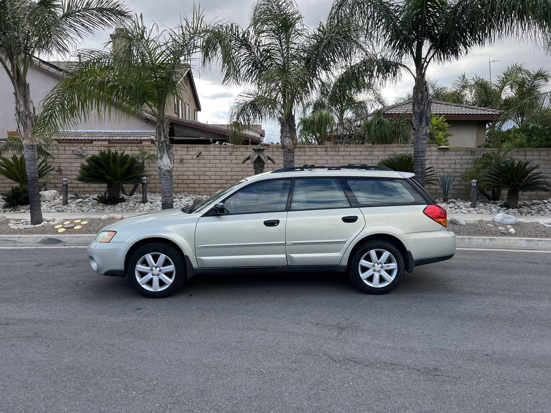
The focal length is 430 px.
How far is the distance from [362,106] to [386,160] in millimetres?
2059

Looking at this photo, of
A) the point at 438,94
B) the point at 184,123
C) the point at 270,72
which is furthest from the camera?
the point at 438,94

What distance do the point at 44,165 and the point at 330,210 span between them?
11.4m

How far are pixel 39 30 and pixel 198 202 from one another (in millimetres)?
5512

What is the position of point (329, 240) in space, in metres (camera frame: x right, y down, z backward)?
(0.67, 0.42, -5.35)

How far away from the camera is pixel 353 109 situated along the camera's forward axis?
39.4ft

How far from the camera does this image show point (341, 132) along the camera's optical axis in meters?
19.0

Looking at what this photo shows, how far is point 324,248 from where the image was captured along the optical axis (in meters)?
5.37

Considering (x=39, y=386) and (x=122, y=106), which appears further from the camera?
(x=122, y=106)

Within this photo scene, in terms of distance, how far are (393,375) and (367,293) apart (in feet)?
6.59

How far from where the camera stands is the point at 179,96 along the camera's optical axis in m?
9.59

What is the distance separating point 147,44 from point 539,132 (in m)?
16.6

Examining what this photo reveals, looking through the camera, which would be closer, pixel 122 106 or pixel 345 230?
pixel 345 230

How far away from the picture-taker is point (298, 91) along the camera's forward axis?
9.41m

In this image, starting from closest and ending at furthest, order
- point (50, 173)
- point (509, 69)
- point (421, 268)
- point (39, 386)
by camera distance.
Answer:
1. point (39, 386)
2. point (421, 268)
3. point (50, 173)
4. point (509, 69)

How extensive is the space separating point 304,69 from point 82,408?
8.20 metres

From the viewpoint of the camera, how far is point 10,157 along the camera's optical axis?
14.5 m

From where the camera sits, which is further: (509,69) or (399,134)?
(509,69)

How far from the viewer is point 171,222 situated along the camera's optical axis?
5.34 metres

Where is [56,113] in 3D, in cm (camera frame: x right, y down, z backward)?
(-451, -191, -892)

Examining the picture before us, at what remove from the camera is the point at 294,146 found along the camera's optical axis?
1048cm

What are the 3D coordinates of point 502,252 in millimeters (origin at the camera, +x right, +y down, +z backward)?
(4188, 856, -8000)

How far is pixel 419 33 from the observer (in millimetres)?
9969
